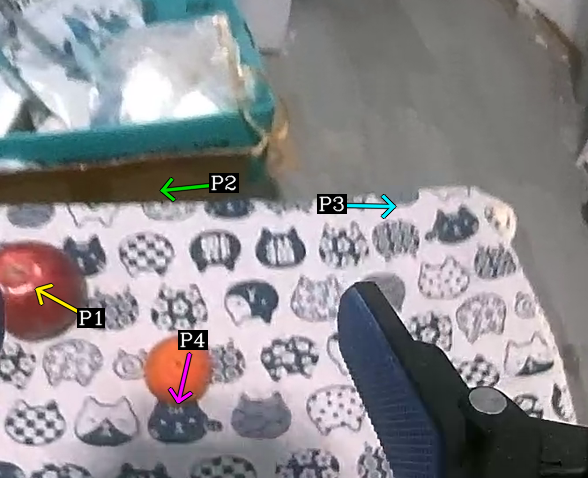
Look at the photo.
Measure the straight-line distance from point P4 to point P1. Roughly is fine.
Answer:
118 mm
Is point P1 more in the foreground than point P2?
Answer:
yes
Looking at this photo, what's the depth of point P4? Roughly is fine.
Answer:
339 mm
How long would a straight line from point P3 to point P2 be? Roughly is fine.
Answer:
275 mm
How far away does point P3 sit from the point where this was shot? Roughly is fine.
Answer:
455 mm
